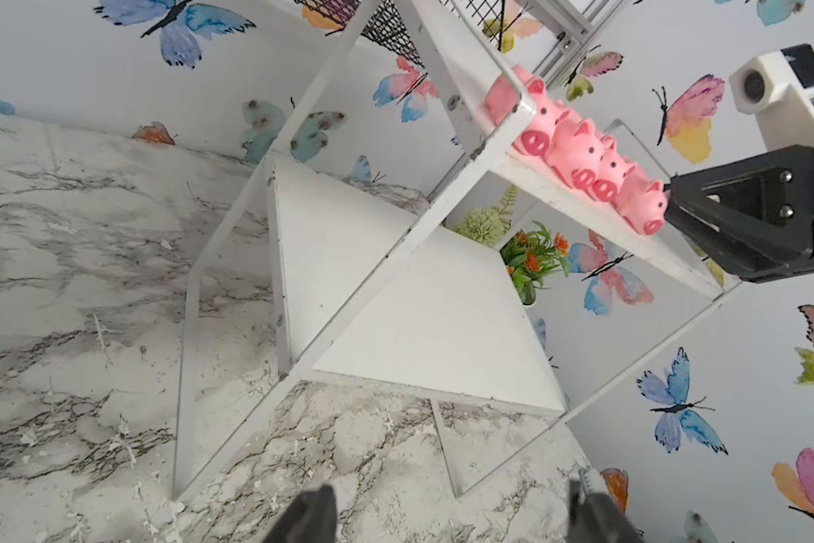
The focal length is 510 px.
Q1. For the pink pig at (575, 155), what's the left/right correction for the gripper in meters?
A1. 0.064m right

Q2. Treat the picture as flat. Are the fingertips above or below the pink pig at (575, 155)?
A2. below

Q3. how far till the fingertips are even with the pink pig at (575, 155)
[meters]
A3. 0.182m

